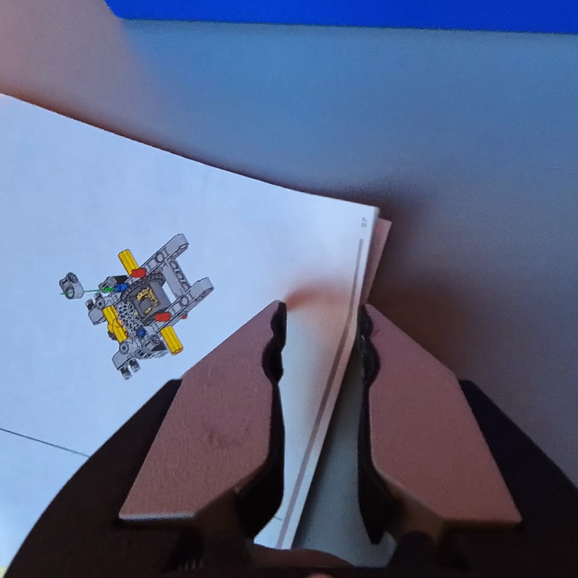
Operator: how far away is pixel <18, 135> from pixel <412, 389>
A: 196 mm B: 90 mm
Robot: A
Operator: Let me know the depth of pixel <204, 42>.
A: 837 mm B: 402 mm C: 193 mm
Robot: C
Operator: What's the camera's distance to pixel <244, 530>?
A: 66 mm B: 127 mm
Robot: A
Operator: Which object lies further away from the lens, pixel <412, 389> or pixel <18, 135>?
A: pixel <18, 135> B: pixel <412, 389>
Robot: A
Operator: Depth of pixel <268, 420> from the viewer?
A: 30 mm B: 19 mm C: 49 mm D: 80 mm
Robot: D
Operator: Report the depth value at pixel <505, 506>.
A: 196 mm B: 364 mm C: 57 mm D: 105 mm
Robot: C
